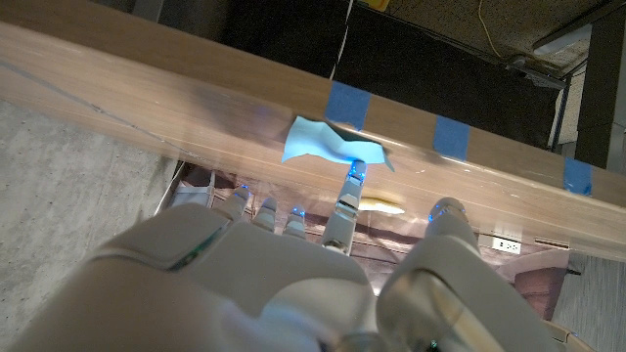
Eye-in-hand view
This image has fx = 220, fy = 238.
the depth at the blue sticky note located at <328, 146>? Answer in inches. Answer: 5.7in
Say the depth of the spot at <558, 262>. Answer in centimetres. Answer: 93.2cm
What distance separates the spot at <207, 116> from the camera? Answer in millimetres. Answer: 170mm
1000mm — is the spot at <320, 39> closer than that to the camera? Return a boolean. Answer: true
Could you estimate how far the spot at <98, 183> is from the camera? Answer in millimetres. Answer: 546mm
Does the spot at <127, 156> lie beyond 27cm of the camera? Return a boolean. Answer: true
